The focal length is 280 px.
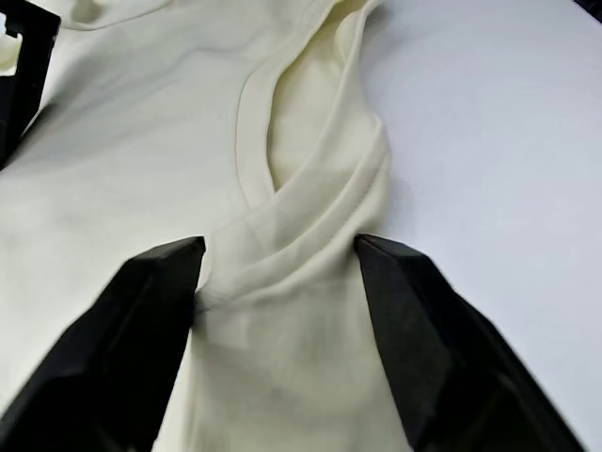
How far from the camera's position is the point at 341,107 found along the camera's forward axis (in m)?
0.119

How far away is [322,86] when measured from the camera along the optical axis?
0.449ft

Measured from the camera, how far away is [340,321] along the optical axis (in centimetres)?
8.9

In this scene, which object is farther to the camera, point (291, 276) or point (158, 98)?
point (158, 98)

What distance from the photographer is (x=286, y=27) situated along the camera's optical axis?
0.567 feet

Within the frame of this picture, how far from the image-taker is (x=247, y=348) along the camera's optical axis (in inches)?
3.35

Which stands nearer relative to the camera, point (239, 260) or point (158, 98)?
point (239, 260)

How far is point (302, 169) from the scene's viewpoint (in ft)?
0.359

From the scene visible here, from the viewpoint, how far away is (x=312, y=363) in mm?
84

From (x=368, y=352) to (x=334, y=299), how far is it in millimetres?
18

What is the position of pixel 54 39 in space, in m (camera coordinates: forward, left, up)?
(0.163, 0.144, 0.117)

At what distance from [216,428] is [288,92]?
0.471 feet

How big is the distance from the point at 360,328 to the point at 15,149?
220mm

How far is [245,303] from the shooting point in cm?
8.9

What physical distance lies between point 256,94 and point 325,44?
0.047 m

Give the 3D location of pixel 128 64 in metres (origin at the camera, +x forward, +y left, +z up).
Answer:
(0.186, 0.112, 0.113)

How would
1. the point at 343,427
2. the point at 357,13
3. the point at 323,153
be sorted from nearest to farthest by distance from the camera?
the point at 343,427 < the point at 323,153 < the point at 357,13

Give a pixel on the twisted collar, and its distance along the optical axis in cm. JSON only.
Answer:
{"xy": [281, 246], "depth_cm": 9.8}
